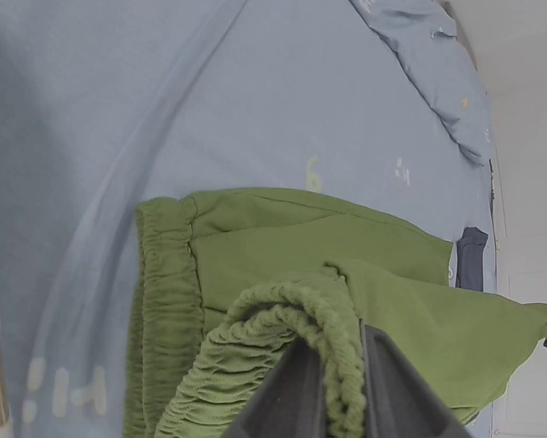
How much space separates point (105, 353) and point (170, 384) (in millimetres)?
37

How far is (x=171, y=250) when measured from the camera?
0.158 meters

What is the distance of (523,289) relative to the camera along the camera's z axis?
2.448 feet

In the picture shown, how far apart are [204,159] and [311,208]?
0.336 ft

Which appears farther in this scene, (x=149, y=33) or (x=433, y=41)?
(x=433, y=41)

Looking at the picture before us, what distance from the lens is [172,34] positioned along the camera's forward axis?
18.1 cm

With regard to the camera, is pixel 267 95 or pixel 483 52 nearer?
pixel 267 95

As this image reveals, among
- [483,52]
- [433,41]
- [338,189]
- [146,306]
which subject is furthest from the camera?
[483,52]

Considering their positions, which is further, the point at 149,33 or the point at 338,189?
the point at 338,189

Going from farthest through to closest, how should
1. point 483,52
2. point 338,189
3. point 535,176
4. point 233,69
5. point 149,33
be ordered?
point 483,52 > point 535,176 > point 338,189 > point 233,69 > point 149,33

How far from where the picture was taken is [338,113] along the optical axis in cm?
30.5

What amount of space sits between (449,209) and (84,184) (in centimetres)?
58.8

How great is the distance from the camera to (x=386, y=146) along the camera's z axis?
14.71 inches

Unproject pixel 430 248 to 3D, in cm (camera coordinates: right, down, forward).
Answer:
(24.0, 5.2, 41.6)

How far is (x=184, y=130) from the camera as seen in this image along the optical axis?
0.188 m

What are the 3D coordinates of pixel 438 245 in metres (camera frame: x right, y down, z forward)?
(0.273, 0.052, 0.448)

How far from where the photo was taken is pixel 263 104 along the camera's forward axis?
23.6 centimetres

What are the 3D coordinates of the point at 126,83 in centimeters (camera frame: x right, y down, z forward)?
(-9.2, -7.7, 16.2)

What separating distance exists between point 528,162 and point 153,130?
48.72 inches

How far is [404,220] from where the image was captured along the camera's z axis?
0.379m

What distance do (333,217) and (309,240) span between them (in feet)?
0.149

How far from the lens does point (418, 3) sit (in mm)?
424

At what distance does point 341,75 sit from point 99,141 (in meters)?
0.275
